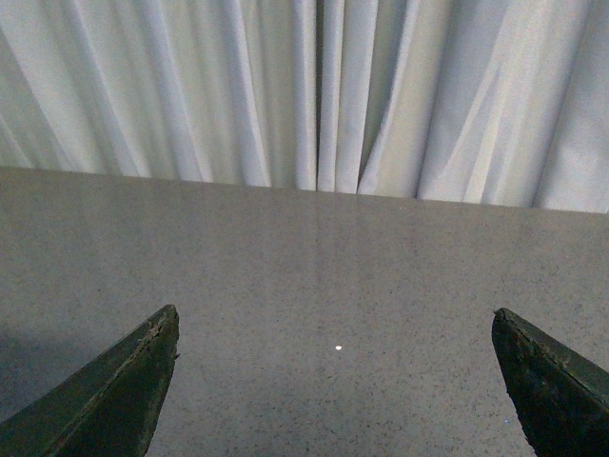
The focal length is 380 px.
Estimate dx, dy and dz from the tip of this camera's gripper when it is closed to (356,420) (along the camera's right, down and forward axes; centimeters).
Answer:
(3.5, 13.5, 21.6)

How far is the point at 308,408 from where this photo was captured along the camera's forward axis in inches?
12.86

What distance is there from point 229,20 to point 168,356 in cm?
58.0

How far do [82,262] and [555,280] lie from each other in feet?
2.023

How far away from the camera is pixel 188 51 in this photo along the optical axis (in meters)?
0.621

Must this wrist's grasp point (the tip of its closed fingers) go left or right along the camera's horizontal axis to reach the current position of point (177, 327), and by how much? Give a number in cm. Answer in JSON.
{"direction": "left", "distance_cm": 4.1}

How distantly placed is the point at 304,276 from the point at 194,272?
144 mm

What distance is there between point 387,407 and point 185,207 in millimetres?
468

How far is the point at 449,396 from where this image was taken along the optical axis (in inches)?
13.08

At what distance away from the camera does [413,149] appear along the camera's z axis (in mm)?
624

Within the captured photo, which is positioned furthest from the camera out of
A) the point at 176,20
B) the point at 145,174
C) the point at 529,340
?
the point at 145,174

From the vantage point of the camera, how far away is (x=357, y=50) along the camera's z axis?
526mm

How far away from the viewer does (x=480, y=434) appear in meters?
0.303

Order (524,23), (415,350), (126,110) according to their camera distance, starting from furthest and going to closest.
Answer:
(126,110) > (524,23) > (415,350)

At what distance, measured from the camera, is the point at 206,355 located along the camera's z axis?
0.379 metres

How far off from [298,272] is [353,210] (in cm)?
18.2

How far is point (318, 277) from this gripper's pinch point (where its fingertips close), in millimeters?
379

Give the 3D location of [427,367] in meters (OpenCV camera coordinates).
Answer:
(0.117, 0.128, 0.358)

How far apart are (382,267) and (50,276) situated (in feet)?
1.421

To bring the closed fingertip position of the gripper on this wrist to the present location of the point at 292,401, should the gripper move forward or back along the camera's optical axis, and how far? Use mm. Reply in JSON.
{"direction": "forward", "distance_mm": 233}

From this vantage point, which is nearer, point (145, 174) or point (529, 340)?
point (529, 340)

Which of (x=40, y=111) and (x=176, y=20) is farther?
(x=40, y=111)

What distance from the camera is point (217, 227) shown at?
0.590 meters

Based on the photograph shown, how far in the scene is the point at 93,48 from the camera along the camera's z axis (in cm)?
62.7

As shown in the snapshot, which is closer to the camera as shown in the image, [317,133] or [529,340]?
[529,340]

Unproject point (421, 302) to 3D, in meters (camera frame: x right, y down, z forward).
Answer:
(0.133, 0.079, 0.434)

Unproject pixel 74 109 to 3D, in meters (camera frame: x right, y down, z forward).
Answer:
(-0.450, -0.242, 0.734)
